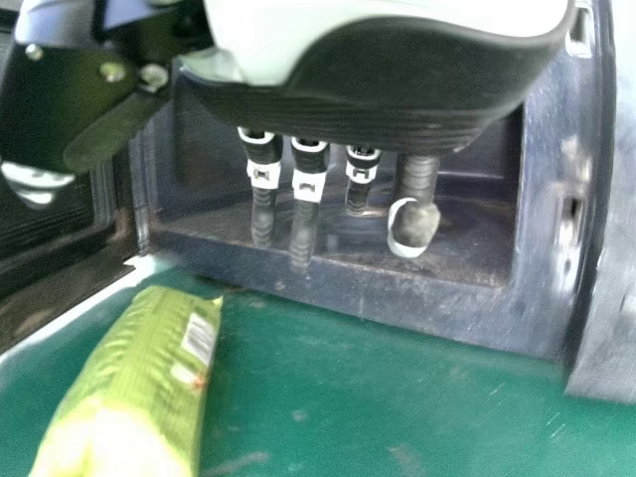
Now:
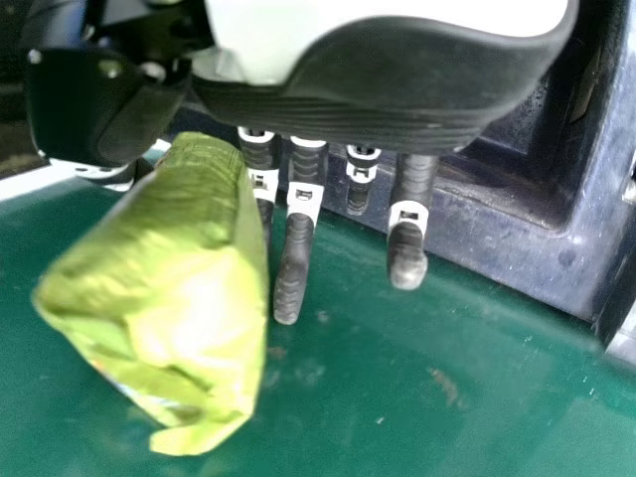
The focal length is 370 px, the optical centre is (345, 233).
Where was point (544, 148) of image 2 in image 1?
[511, 183]
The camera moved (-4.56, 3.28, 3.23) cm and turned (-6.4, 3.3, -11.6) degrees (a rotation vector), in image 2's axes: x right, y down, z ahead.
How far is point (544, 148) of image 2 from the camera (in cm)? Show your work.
Same point in image 1: (511, 183)
Lens distortion: too large to triangulate
Estimated depth: about 40.6 cm
